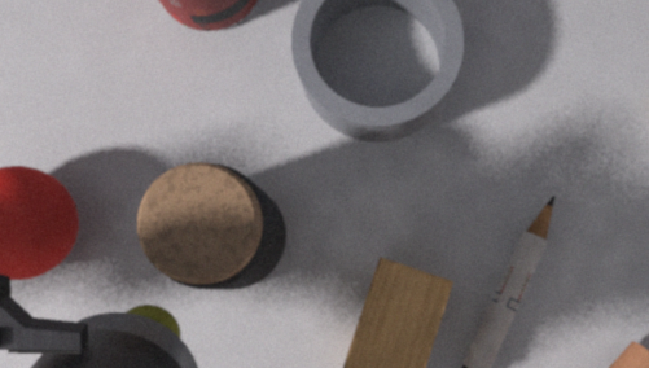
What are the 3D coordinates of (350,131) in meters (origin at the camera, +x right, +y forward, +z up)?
(0.016, 0.465, 0.031)

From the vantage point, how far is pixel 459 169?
1.562 feet

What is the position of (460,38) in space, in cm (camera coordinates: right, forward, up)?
(7.6, 43.8, 8.1)

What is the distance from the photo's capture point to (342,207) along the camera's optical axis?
478 mm

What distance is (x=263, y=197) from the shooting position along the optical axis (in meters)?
0.405

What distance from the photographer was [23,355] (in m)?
0.479

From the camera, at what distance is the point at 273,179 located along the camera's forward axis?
48.3 centimetres

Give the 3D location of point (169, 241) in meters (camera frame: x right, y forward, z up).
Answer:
(-0.074, 0.383, -0.028)

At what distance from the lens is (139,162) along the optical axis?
49.0cm

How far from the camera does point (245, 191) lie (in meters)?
0.384

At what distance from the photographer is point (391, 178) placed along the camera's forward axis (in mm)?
478

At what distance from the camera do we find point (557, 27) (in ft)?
1.587
